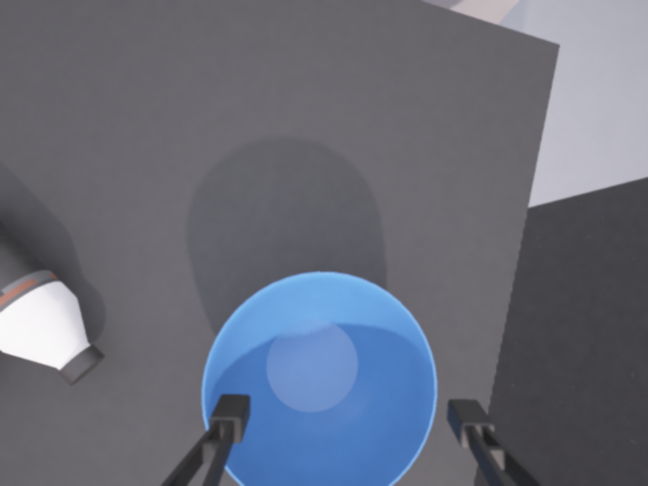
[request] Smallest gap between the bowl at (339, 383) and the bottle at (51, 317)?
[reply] roughly 89 mm
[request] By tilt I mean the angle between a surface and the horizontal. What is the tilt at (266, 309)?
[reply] roughly 54°
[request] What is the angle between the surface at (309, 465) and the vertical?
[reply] roughly 30°
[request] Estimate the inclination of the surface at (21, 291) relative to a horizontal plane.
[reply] roughly 34°
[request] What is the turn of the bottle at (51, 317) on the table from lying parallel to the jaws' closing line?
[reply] roughly 45°
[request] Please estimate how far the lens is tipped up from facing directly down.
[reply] roughly 8°
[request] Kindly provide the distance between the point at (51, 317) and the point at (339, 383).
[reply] roughly 232 mm
